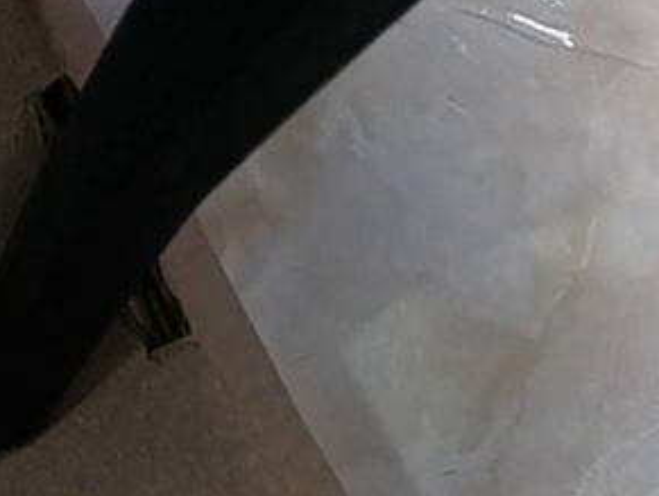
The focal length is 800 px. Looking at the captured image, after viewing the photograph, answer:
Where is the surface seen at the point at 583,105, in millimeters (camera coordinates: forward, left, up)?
(130, -43, 25)

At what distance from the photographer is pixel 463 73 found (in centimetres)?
13.2

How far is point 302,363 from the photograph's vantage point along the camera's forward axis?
126 millimetres

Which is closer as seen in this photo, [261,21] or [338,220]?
[261,21]

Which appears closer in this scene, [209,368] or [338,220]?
[209,368]

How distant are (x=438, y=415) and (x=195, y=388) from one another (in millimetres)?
58

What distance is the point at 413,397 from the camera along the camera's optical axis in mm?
124

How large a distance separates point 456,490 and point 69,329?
7.6 centimetres

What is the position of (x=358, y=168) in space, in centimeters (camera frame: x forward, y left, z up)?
(13.0, -0.5, 1.3)

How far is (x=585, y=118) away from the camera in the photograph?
130 mm

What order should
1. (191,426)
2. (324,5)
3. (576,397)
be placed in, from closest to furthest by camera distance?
(324,5) < (191,426) < (576,397)

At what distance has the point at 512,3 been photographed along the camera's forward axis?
134 millimetres

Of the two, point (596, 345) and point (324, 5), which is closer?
point (324, 5)

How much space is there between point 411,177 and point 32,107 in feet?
0.22

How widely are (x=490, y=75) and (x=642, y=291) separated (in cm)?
4.4

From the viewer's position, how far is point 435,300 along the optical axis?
126 millimetres

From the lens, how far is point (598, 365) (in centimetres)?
12.3

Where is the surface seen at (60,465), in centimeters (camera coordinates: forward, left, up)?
(7.4, 2.7, -2.1)

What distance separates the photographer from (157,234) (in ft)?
0.20

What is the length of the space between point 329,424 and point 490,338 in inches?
1.14

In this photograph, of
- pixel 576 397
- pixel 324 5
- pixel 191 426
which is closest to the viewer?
pixel 324 5

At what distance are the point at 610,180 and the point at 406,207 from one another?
0.04 meters

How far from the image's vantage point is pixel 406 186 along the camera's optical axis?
0.13 m
